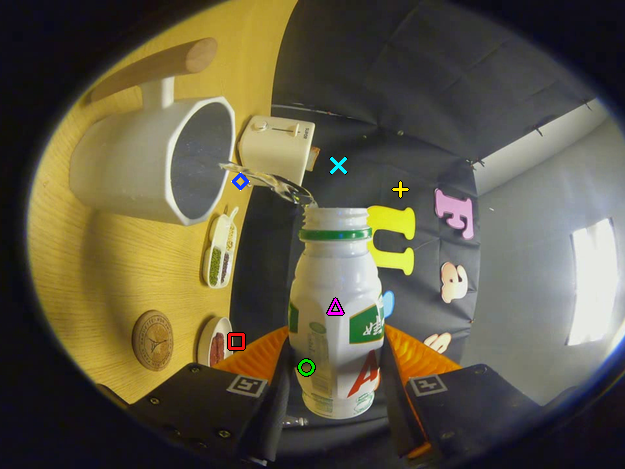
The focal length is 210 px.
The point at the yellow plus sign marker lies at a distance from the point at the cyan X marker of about 36 cm.
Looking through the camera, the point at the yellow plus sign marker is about 104 cm away.
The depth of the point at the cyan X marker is 100 cm.
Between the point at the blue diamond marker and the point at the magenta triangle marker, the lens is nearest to the point at the magenta triangle marker.
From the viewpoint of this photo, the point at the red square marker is 72 cm away.
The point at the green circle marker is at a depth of 10 cm.
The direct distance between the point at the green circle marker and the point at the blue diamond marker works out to 68 cm.
